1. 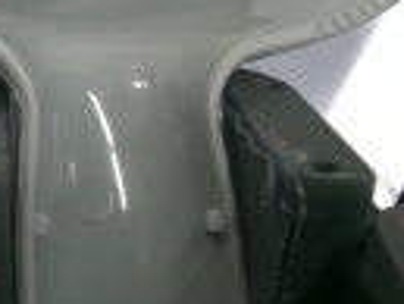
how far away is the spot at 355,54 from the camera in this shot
The spot at 355,54 has a depth from the camera of 15.3 cm.

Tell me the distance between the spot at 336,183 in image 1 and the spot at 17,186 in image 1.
Going straight from the spot at 336,183 in image 1 to the spot at 17,186 in image 1 covers 3.8 cm.

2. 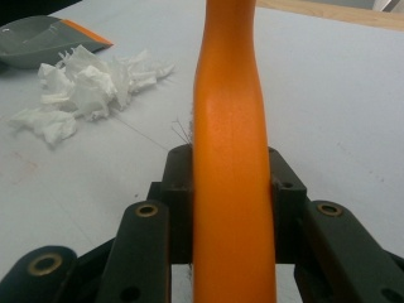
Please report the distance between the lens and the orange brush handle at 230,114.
The camera is separated from the orange brush handle at 230,114 by 8.4 cm.

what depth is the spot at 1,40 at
The spot at 1,40 sits 42.5 cm from the camera.

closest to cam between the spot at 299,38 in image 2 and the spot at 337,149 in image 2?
Of the spot at 299,38 in image 2 and the spot at 337,149 in image 2, the shallower in depth is the spot at 337,149 in image 2.

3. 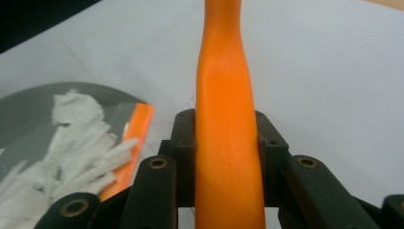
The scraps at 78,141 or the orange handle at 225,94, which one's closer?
In the comparison between the orange handle at 225,94 and the scraps at 78,141, the closer to the camera is the orange handle.

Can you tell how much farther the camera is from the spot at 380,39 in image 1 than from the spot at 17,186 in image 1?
The extra depth of the spot at 380,39 in image 1 over the spot at 17,186 in image 1 is 7.3 cm.

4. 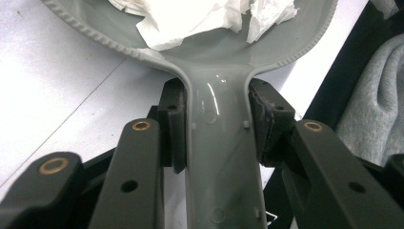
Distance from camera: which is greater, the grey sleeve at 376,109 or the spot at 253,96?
Comparing the spot at 253,96 and the grey sleeve at 376,109, the more distant object is the grey sleeve at 376,109.

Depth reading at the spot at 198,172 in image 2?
Seen from the camera, the spot at 198,172 in image 2 lies at a depth of 8.0 cm.

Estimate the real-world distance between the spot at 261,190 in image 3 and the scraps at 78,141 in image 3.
The direct distance between the spot at 261,190 in image 3 and the scraps at 78,141 in image 3 works out to 19.3 cm.

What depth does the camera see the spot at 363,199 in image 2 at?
Measured from the camera, the spot at 363,199 in image 2 is 18.8 cm away.

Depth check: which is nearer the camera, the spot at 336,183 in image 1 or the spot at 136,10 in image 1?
The nearer to the camera, of the spot at 336,183 in image 1 and the spot at 136,10 in image 1, is the spot at 336,183 in image 1.

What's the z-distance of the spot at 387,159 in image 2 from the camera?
Looking through the camera, the spot at 387,159 in image 2 is about 20.9 cm away.

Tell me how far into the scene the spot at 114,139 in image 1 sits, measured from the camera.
The camera is separated from the spot at 114,139 in image 1 by 9.1 cm.

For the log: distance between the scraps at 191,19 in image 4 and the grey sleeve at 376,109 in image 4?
Measured point to point, the scraps at 191,19 in image 4 and the grey sleeve at 376,109 in image 4 are 21.4 cm apart.

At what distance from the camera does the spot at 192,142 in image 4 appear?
The distance from the camera to the spot at 192,142 in image 4 is 8.4 cm.

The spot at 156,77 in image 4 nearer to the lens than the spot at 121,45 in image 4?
no

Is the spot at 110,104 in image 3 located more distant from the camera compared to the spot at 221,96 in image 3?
yes

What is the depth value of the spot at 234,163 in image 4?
Judging by eye, the spot at 234,163 in image 4 is 8.1 cm from the camera.

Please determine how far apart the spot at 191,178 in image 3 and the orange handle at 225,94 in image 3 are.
The direct distance between the spot at 191,178 in image 3 and the orange handle at 225,94 in image 3 works out to 3.5 cm.

